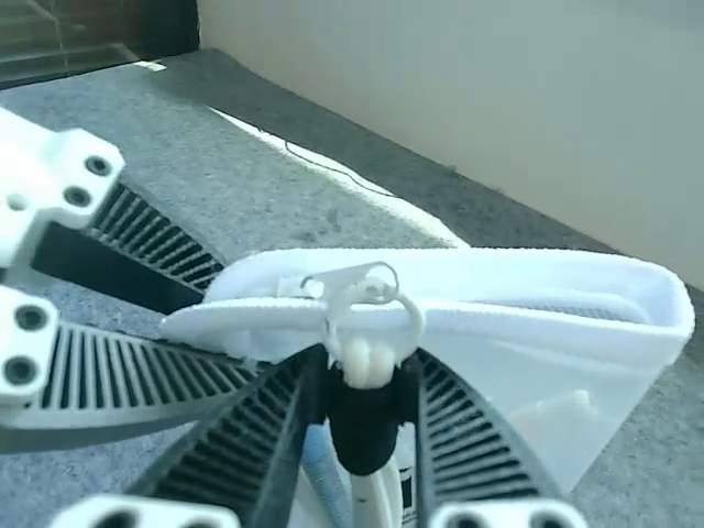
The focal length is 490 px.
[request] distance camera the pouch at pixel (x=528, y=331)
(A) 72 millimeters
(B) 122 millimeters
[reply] (B) 122 millimeters
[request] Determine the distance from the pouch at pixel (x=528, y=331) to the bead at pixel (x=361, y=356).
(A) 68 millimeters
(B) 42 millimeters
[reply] (B) 42 millimeters
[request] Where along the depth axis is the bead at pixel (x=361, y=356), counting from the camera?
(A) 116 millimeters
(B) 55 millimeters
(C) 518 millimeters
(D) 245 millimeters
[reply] (A) 116 millimeters
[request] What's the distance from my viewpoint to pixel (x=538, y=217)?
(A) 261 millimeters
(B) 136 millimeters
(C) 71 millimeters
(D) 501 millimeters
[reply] (D) 501 millimeters
